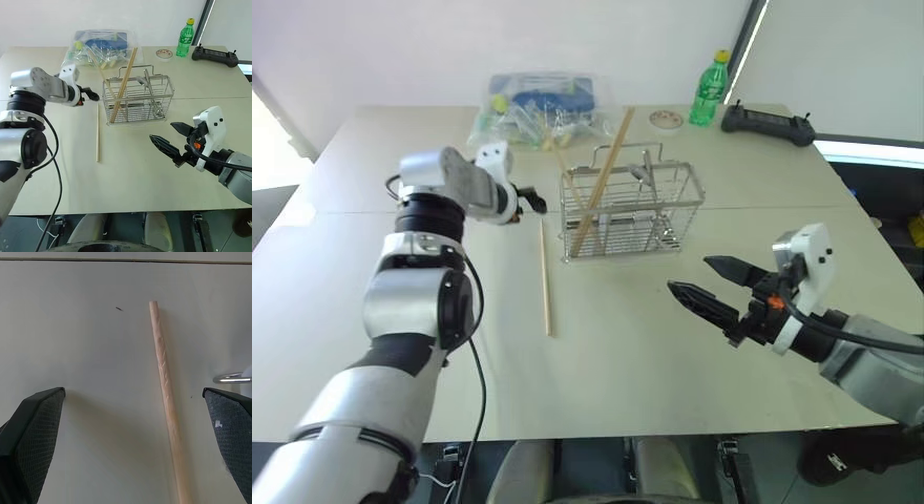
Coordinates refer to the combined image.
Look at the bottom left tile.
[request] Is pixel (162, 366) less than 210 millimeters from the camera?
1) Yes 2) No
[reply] 1)
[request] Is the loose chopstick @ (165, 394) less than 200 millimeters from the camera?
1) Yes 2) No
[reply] 1)
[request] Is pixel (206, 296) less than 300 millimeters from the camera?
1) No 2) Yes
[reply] 2)
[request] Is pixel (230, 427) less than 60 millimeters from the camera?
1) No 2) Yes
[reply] 1)
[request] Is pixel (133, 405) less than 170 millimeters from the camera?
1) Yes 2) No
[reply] 1)
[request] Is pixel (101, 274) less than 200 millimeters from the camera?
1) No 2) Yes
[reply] 2)
